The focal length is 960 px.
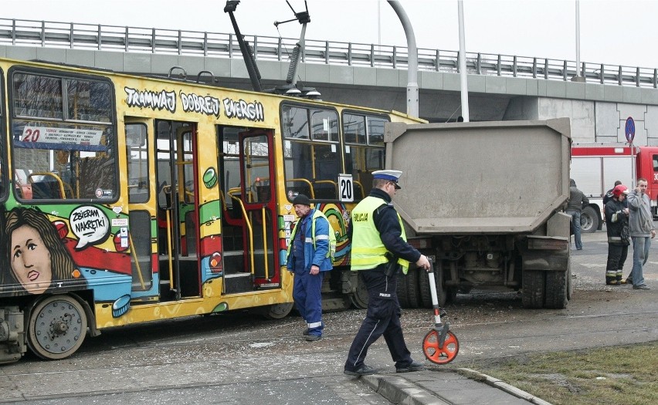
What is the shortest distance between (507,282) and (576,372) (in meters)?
4.97

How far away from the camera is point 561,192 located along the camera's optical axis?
12.5 metres

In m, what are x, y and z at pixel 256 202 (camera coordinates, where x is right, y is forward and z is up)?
(-0.98, 12.88, 0.00)

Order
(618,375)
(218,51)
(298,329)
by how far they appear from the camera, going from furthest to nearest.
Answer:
1. (218,51)
2. (298,329)
3. (618,375)

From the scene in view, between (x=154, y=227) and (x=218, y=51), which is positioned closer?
(x=154, y=227)

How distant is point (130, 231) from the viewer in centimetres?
1047

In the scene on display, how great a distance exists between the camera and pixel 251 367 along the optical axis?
905 centimetres

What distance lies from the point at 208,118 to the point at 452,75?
81.8 feet

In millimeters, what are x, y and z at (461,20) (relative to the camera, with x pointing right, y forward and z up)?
(3593, 25953, 4944)

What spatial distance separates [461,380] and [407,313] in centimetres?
543

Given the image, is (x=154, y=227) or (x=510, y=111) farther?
(x=510, y=111)

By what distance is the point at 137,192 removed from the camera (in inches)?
419

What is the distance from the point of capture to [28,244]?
9.39m

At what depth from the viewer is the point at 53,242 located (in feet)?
31.5

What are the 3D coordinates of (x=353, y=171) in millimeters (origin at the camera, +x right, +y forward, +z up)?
(365, 14375, 464)

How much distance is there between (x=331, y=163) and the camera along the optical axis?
13914 mm

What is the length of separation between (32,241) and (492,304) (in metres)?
7.13

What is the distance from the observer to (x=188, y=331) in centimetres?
1217

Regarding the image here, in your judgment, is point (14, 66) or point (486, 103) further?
point (486, 103)

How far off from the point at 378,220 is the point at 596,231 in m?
24.2

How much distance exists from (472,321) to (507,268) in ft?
3.45

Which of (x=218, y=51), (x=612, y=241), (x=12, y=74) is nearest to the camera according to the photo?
(x=12, y=74)

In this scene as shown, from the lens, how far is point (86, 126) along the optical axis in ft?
32.9
